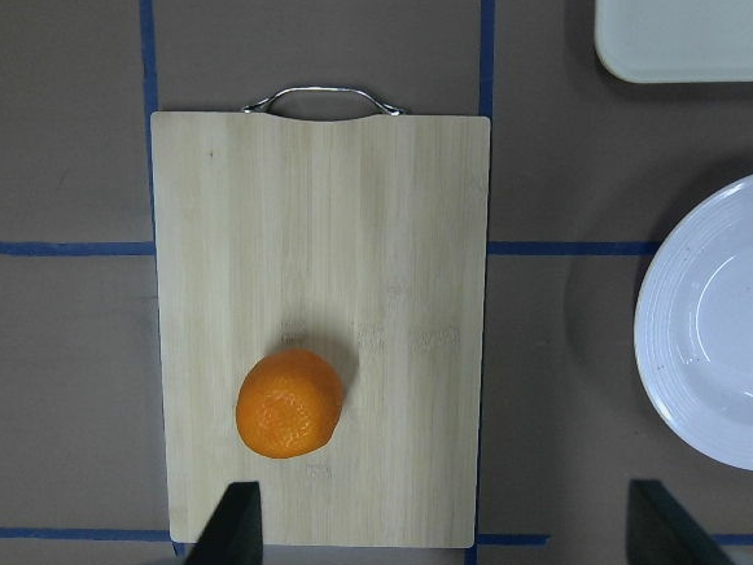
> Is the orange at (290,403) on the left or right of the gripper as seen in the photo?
Left
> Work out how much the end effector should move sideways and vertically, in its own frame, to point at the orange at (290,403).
Left: 79 millimetres, down: 45 millimetres
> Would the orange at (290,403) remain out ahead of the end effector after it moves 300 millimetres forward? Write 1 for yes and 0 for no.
0
